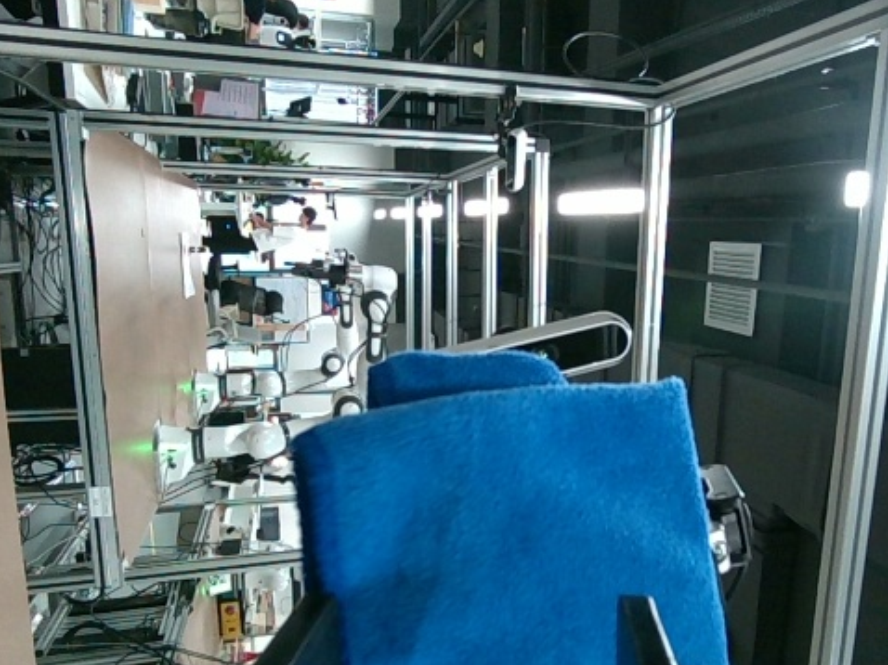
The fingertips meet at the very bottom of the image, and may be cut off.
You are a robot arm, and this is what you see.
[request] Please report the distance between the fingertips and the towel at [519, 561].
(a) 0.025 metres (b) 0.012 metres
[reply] (a) 0.025 metres
